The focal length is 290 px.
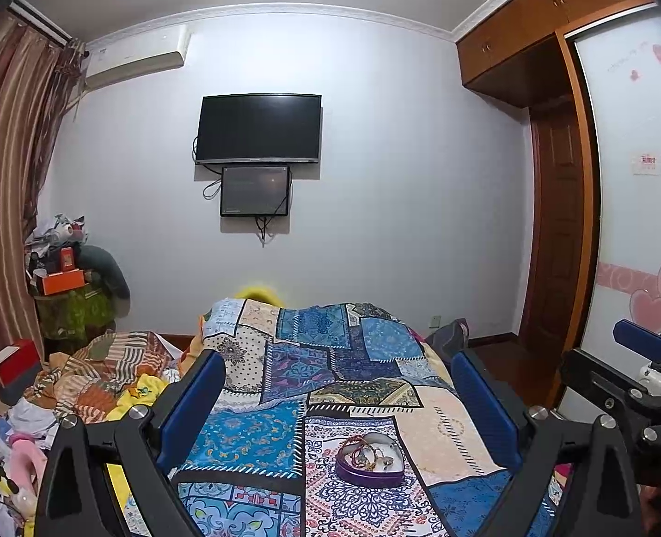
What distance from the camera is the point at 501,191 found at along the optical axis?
185.0cm

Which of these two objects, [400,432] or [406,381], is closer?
[400,432]

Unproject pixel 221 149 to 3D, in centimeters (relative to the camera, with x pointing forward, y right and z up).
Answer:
(145.3, -63.0, 68.3)

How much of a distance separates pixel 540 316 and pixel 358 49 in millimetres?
2383

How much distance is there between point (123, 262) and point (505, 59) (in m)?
2.754

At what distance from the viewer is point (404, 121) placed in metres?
1.661

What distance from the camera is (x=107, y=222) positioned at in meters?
1.451

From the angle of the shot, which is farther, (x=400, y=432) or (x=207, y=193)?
(x=207, y=193)

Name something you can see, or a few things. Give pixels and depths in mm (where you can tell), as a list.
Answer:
- orange box [63,280]
- TV [259,130]: 1471 mm
- patchwork bedspread [310,377]
- wardrobe door [560,253]: 1553 mm
- purple heart-shaped box [370,465]: 333 mm

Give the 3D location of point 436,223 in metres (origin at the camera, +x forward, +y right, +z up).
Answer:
(1.809, 0.710, 0.306)

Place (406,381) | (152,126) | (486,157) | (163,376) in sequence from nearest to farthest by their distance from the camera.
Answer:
(406,381) → (163,376) → (152,126) → (486,157)

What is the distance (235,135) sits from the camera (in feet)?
4.759

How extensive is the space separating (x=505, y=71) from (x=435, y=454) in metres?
2.084

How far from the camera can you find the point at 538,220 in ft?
5.892

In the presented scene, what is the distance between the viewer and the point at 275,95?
1.446 metres

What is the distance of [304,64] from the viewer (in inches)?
58.94

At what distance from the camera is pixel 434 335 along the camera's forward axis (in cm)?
174.4

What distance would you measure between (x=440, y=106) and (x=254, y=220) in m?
1.499
